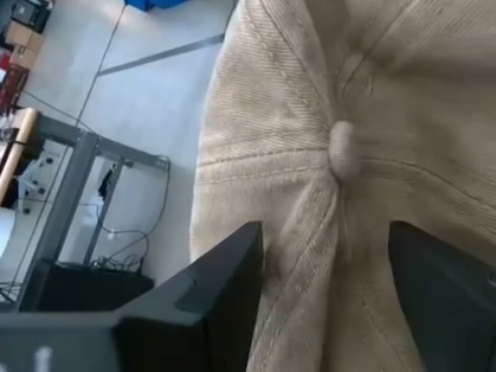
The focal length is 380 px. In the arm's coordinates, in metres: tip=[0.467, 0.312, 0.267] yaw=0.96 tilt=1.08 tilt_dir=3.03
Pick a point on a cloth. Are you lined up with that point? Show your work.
Cloth: at (439, 88)
Spot straight below the gripper: (329, 241)
Gap right in the picture ≈ 0.035 m
Gap up in the picture ≈ 0.051 m
Picture right, in the arm's axes = (cos(yaw), sin(yaw)) = (cos(0.96), sin(0.96)) = (0.574, 0.819)
Picture up, in the arm's axes = (-sin(yaw), cos(yaw)) = (-0.819, 0.574)
Move = gap right · picture right + gap up · picture up = 0.035 · (0.574, 0.819) + 0.051 · (-0.819, 0.574) = (-0.022, 0.058) m
Target = tip + move = (0.467, 0.312) + (-0.022, 0.058) = (0.445, 0.370) m
Length of the move = √((-0.022)² + 0.058²) = 0.062 m
Lined up (within 0.02 m)? 0.062 ≥ 0.02, so no
